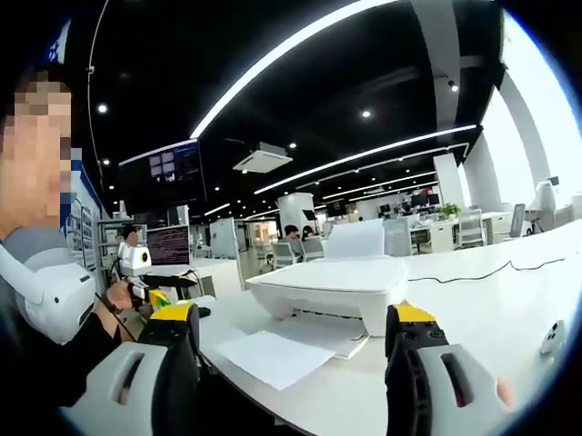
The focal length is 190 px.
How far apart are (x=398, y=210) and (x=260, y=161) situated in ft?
12.191

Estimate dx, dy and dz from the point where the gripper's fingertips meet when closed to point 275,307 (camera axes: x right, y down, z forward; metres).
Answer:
(-0.057, 0.200, 0.393)

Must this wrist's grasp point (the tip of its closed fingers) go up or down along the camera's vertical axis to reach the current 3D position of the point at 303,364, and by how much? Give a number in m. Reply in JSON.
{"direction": "down", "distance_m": 0.188}

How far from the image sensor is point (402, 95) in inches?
90.76

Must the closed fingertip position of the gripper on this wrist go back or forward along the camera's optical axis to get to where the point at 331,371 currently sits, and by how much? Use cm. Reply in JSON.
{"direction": "forward", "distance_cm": 13.9}

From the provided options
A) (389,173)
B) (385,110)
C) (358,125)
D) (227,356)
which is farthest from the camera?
(389,173)

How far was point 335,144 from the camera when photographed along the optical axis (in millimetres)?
4058

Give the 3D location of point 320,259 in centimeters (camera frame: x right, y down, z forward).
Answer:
(10.8, 14.5, 70.2)

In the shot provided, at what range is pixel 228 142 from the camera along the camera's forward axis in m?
3.349

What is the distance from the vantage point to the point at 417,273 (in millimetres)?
695

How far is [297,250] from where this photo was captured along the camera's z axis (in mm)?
3668

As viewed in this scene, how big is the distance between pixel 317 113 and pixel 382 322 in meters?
3.319

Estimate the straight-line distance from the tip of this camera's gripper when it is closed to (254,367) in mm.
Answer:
236

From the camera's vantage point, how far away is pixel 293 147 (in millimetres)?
3947

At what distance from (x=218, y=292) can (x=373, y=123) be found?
3954 millimetres

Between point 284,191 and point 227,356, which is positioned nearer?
point 227,356

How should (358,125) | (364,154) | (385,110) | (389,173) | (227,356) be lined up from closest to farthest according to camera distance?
(227,356) → (385,110) → (358,125) → (364,154) → (389,173)

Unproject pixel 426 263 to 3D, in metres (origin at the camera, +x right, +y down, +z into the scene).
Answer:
(0.697, 0.224, 0.791)

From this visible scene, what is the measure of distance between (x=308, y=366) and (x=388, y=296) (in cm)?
18.1

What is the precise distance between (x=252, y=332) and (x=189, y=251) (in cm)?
67.7

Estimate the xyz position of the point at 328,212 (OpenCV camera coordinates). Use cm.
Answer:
(86.7, -19.6, 441.3)

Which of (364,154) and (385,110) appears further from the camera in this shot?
(364,154)

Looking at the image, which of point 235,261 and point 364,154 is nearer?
point 235,261

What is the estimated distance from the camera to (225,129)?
2.946m

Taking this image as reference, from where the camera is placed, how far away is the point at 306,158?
4596 millimetres

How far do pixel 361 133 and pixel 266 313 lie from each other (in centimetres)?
403.6

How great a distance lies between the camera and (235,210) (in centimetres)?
539.1
